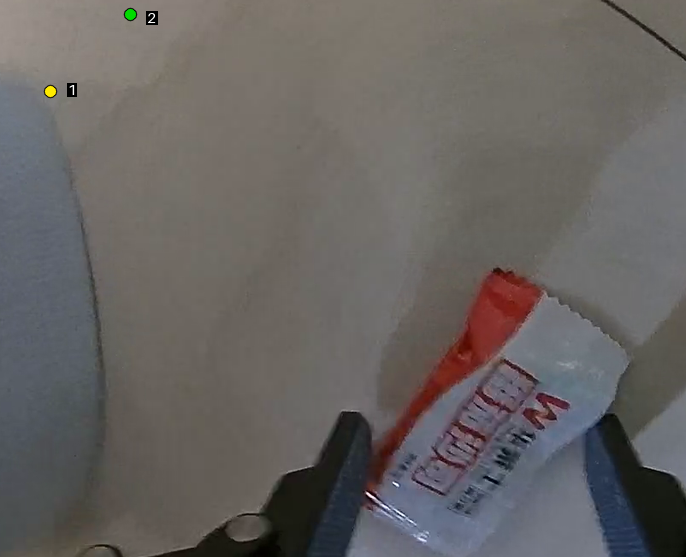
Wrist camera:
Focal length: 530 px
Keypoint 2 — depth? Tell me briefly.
Roughly 5.9 in from the viewpoint.
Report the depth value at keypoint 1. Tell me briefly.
The depth is 6.6 in.
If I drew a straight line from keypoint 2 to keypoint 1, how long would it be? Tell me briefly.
About 1.8 in apart.
